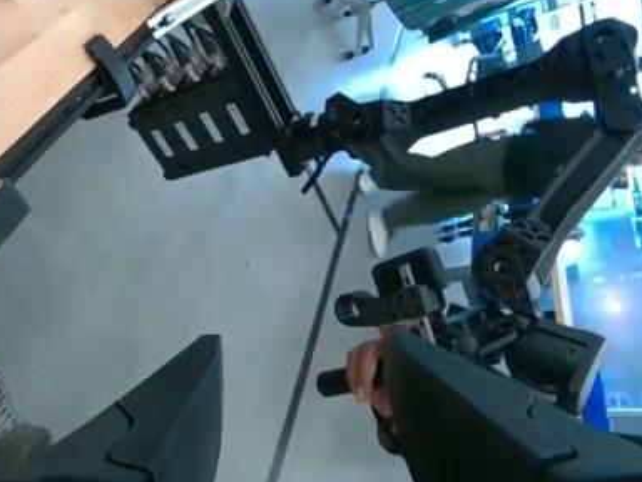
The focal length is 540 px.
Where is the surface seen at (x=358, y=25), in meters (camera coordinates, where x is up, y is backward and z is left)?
(1.645, -4.257, -0.269)

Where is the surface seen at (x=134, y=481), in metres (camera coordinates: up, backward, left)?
(-0.024, -0.052, 0.019)

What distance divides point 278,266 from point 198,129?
1.940 m

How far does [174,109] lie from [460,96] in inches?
14.89

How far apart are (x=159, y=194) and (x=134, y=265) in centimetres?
31.1

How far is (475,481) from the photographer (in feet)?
0.245

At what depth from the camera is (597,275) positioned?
533.1cm

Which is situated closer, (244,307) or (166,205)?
(166,205)

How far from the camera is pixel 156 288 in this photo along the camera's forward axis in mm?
1826

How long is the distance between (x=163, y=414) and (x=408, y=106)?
2.311ft

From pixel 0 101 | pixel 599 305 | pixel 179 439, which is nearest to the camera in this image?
pixel 179 439

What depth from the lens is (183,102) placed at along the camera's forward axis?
0.733 meters

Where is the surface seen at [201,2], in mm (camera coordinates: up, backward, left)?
(253, -568, 128)

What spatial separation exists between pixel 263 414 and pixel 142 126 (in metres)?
1.808

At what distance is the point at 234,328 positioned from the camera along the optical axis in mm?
2240

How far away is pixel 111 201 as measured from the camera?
1.699 meters

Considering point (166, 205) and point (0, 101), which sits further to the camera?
point (166, 205)

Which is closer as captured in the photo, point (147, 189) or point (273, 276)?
point (147, 189)

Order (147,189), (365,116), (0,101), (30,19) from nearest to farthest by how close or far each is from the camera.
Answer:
(0,101) → (30,19) → (365,116) → (147,189)

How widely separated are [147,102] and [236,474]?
68.79 inches

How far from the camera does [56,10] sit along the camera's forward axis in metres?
0.435

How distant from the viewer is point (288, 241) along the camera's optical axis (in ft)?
9.224

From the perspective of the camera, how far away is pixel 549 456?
0.205ft
